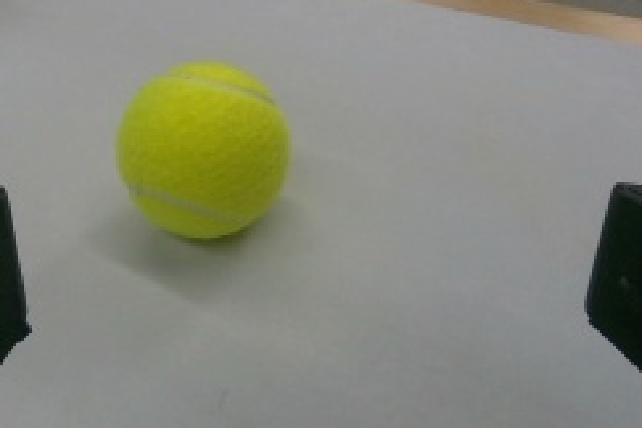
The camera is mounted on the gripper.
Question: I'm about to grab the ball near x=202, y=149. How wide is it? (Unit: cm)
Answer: about 6.3 cm

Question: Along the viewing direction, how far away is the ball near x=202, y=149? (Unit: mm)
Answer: about 196 mm

